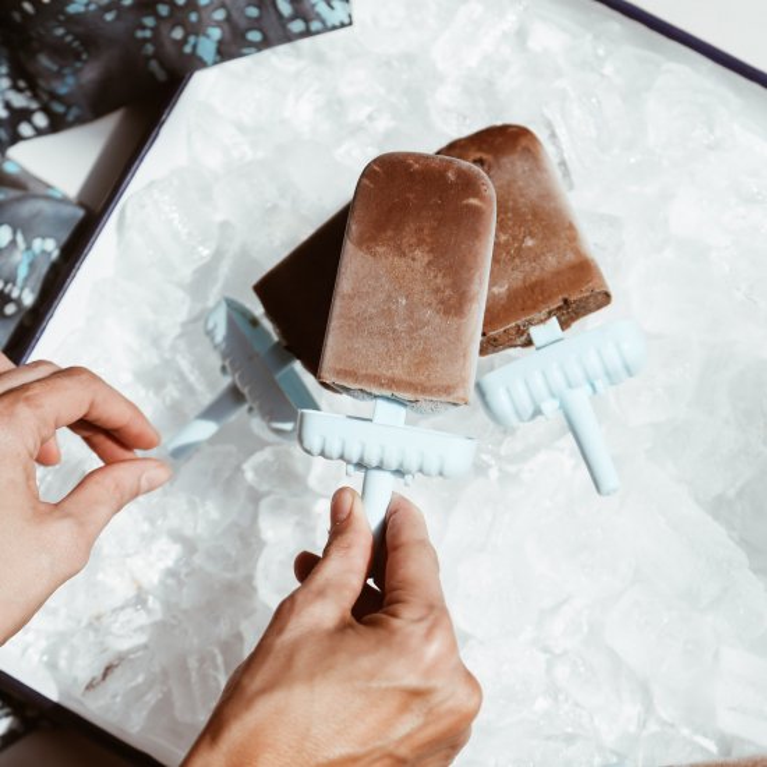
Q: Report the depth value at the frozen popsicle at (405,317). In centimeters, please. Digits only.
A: 45.1
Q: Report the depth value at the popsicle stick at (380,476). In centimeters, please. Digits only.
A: 47.1
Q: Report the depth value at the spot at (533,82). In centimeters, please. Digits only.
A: 62.7
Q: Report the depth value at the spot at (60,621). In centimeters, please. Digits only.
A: 60.3
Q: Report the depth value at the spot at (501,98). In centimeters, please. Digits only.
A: 63.0
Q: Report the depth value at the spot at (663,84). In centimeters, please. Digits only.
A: 60.2
